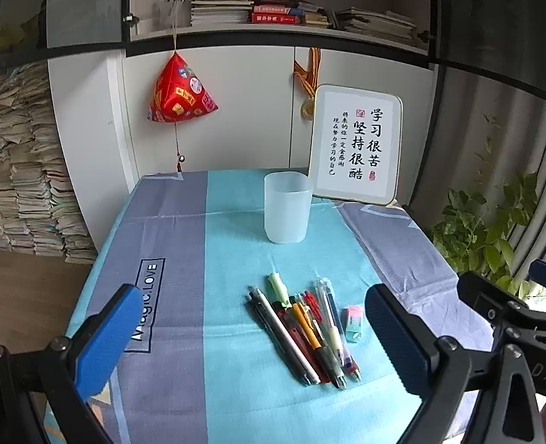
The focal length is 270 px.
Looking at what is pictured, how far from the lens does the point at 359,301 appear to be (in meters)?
0.331

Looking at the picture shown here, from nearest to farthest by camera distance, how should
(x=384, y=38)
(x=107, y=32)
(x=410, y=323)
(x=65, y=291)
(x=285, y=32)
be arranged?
(x=410, y=323) → (x=107, y=32) → (x=285, y=32) → (x=384, y=38) → (x=65, y=291)

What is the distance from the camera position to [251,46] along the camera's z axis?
0.633m

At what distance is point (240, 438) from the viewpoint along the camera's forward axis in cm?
18.6

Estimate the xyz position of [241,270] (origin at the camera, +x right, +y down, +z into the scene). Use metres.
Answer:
(-0.044, 0.069, 0.372)

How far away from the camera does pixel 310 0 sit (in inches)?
29.68

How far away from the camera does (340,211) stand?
50.2 centimetres

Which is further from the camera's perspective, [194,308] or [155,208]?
[155,208]

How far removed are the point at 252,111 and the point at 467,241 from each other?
2.340ft

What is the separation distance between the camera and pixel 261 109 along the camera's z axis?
29.36 inches

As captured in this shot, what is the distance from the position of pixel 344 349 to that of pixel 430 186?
3.008ft

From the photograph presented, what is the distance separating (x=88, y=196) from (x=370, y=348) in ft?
3.051

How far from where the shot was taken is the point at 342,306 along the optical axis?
12.79 inches

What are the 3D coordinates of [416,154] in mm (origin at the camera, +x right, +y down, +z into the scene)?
(560, -255, 903)

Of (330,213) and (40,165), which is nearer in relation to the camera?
(330,213)

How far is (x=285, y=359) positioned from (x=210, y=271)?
0.544 ft

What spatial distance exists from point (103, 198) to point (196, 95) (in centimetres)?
48.3

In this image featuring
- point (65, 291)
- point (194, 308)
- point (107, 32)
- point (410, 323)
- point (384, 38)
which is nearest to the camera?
point (410, 323)

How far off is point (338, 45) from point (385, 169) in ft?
1.488

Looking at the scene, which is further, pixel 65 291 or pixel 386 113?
pixel 65 291

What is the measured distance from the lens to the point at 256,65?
2.188 feet

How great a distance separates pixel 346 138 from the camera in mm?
512

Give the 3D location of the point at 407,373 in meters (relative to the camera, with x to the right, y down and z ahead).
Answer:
(0.046, 0.052, 0.072)
